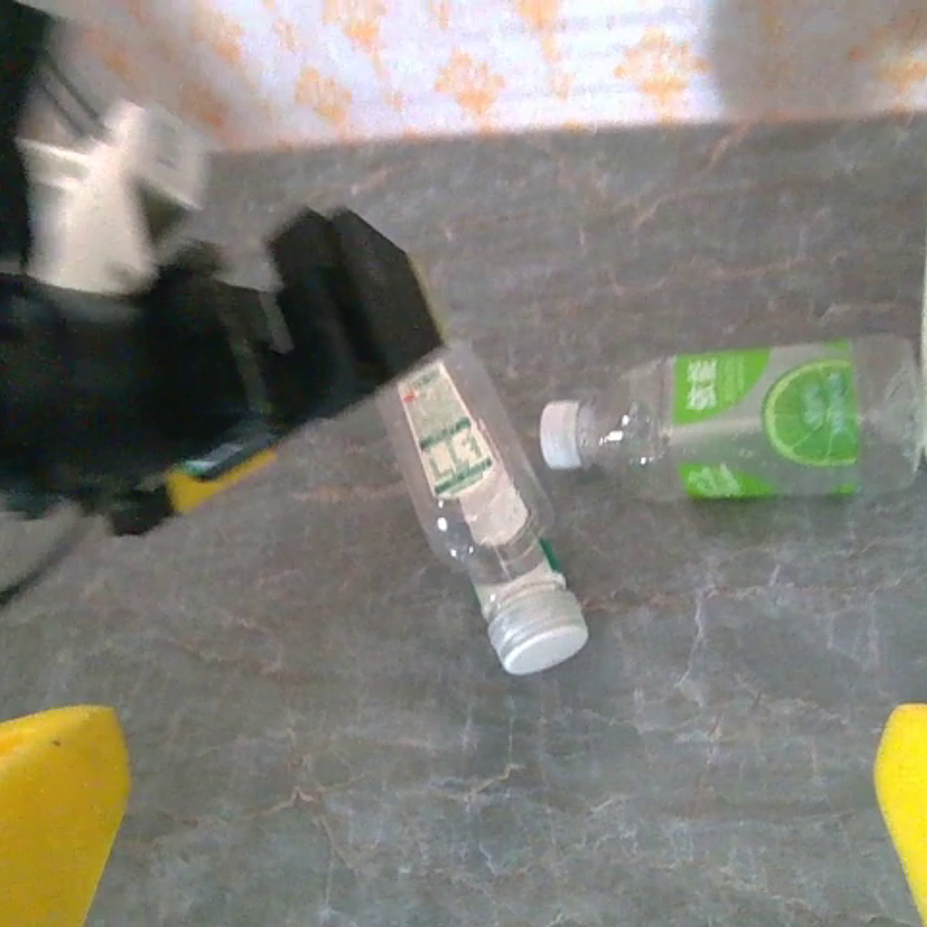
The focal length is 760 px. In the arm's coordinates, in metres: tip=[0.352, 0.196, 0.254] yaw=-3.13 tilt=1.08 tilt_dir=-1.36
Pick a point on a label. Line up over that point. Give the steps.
Label: at (454, 449)
Where the gripper would land: (718, 889)
Offset right in the image: about -0.085 m
Offset up in the image: about 0.176 m
Image right, in the arm's axes = (cos(yaw), sin(yaw)) = (cos(-3.13), sin(-3.13)) = (-1.000, -0.012)
Image up, in the arm's axes = (-sin(yaw), cos(yaw)) = (0.012, -1.000)
Move = offset right * image right + offset up * image up = -0.085 * (-1.000, -0.012) + 0.176 * (0.012, -1.000) = (0.087, -0.175) m
New position = tip + move = (0.352, 0.196) + (0.087, -0.175) = (0.439, 0.021) m
Distance to move = sqrt(0.087^2 + (-0.175)^2) = 0.195 m
Already lined up (within 0.02 m)? 0.195 >= 0.02, so no
